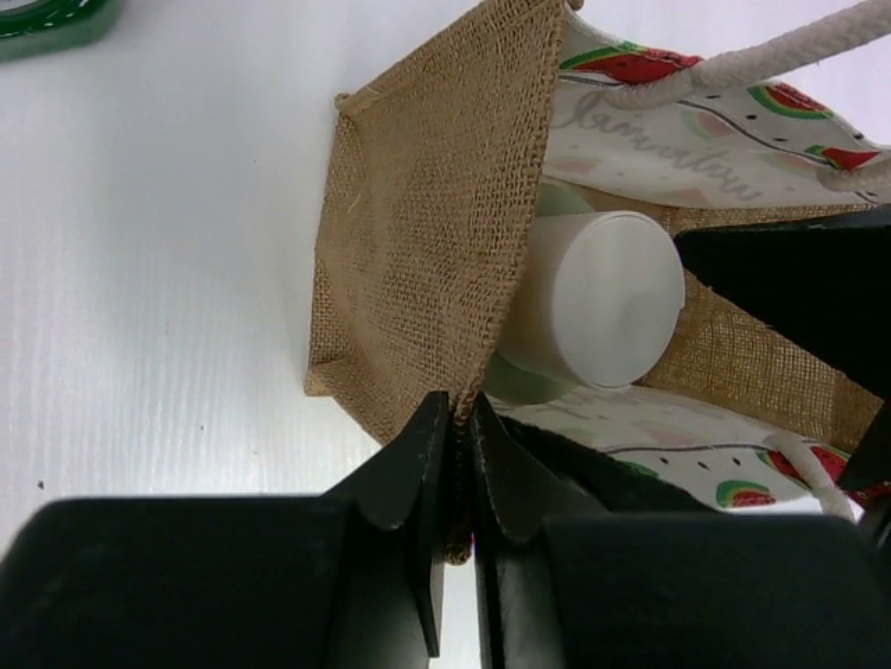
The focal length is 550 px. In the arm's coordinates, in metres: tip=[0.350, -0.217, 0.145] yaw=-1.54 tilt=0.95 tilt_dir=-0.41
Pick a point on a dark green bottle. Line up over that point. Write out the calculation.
Dark green bottle: pixel (35, 27)
Spot straight below the gripper: (456, 405)
Gap right in the image ≈ -0.106 m
Gap up in the image ≈ 0.129 m
Image right, in the arm's axes = (cos(yaw), sin(yaw)) = (cos(-1.54), sin(-1.54)) = (0.031, -1.000)
Image up, in the arm's axes = (-sin(yaw), cos(yaw)) = (1.000, 0.031)
Move = gap right · image right + gap up · image up = -0.106 · (0.031, -1.000) + 0.129 · (1.000, 0.031) = (0.126, 0.110) m
Goal = tip + move = (0.350, -0.217) + (0.126, 0.110) = (0.476, -0.107) m
Length of the move = √(0.126² + 0.110²) = 0.167 m
Lined up already (within 0.02 m)? 0.167 ≥ 0.02, so no
